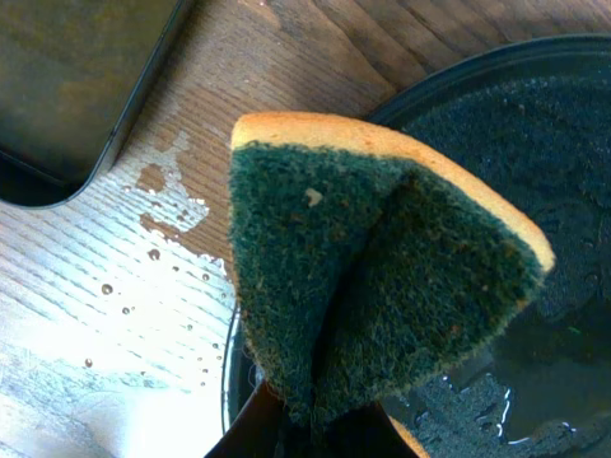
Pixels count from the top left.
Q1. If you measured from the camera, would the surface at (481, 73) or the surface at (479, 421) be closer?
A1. the surface at (481, 73)

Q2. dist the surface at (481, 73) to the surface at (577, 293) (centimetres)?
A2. 13.7 centimetres

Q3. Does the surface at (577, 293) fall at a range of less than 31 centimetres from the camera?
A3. yes

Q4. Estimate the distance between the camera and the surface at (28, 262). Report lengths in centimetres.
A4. 20.0 centimetres

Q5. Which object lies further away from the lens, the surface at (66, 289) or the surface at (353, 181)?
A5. the surface at (66, 289)

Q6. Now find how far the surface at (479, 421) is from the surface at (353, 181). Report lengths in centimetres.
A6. 23.3 centimetres

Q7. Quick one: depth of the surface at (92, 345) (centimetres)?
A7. 21.0 centimetres

